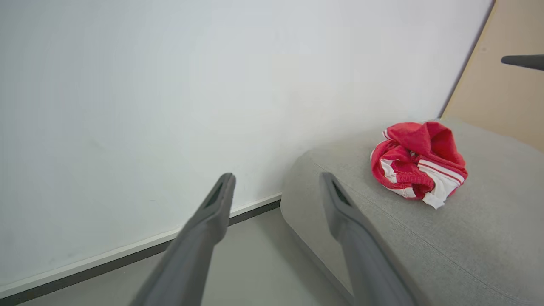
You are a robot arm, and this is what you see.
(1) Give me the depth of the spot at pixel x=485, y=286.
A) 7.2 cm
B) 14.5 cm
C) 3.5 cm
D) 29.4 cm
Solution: D
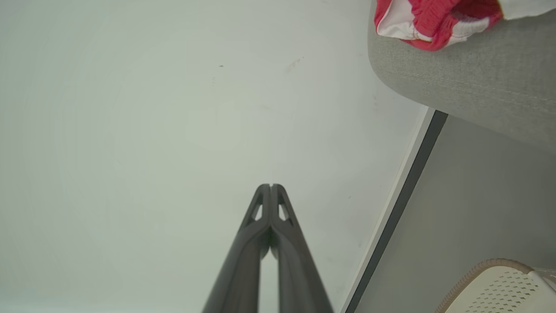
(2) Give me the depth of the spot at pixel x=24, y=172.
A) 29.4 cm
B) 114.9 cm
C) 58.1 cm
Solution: C
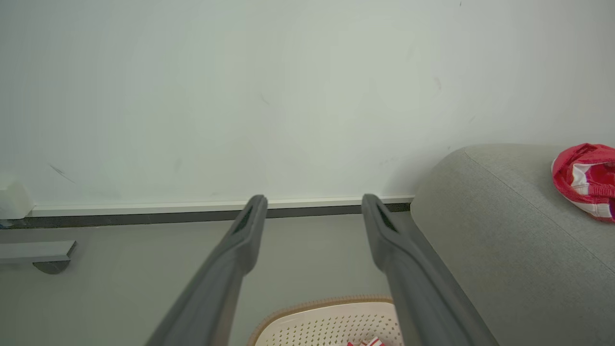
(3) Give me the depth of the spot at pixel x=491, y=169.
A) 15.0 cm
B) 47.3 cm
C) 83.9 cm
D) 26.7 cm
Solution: B
